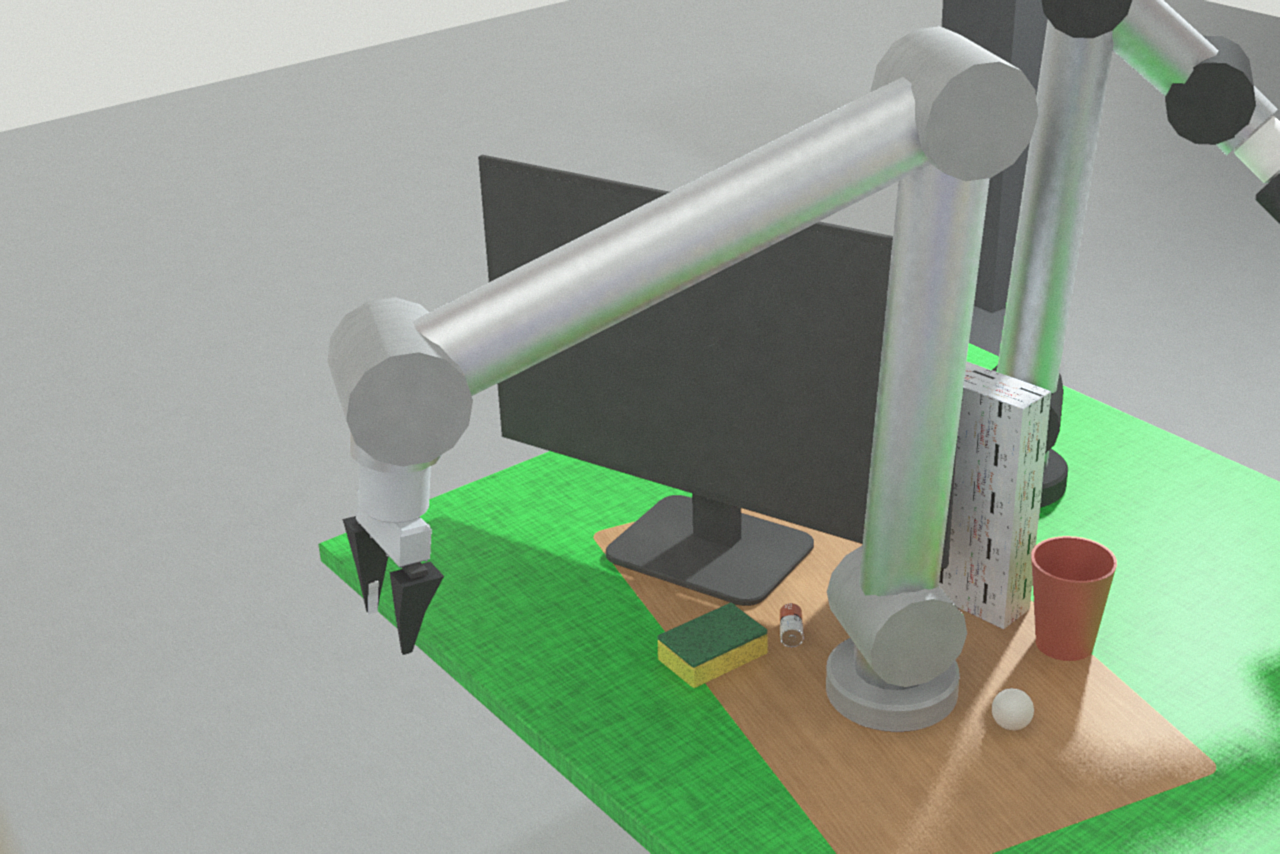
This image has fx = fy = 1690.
Question: Relative to the camera, is the sponge at 712,644 nearer than the spot at 891,336? Yes or no?
Answer: no

Question: The monitor at 709,387 is how far from the camera? Round it.
Answer: 6 feet

Question: How far back from the lens is the ball at 1012,709? Round it.
Answer: 6 feet

Question: Checking: how far is the cup at 1069,601 from my camera right now? Round it.
Answer: 6 feet

